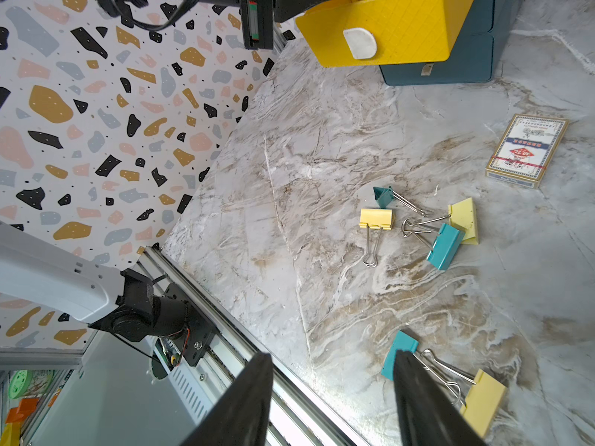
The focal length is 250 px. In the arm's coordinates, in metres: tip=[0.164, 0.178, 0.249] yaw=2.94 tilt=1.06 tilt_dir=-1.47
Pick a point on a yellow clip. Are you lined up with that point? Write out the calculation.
Yellow clip: pixel (485, 402)
Spot straight below the gripper: (437, 372)
Error right in the image ≈ 0.040 m
Error up in the image ≈ -0.023 m
Image right, in the arm's axes = (cos(yaw), sin(yaw)) = (cos(2.94), sin(2.94)) = (-0.980, 0.200)
Image up, in the arm's axes = (-sin(yaw), cos(yaw)) = (-0.200, -0.980)
Move = error right * image right + error up * image up = 0.040 * (-0.980, 0.200) + (-0.023) * (-0.200, -0.980) = (-0.035, 0.031) m
New position = tip + move = (0.164, 0.178) + (-0.035, 0.031) = (0.129, 0.209) m
Length of the move = sqrt((-0.035)^2 + 0.031^2) = 0.047 m
Lined up (within 0.02 m)? 0.047 >= 0.02, so no
